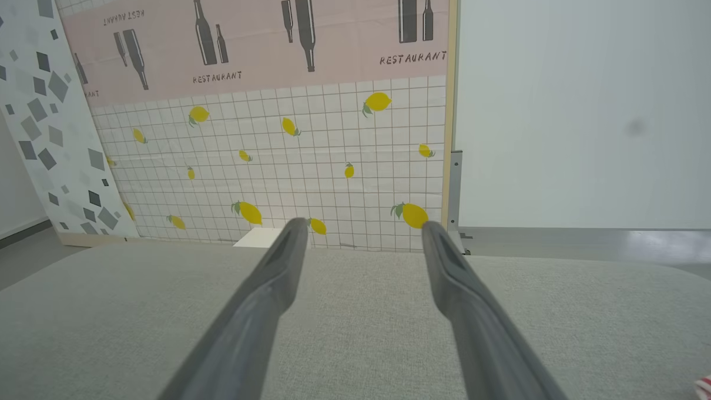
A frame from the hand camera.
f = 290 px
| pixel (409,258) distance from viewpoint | 43.9 centimetres |
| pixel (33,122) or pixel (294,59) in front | Pixel (294,59) |
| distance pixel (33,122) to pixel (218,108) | 88.9 centimetres |
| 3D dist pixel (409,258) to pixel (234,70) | 79.0 centimetres |
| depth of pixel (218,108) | 92.9 centimetres |
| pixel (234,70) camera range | 87.3 centimetres |
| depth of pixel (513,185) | 99.0 centimetres |
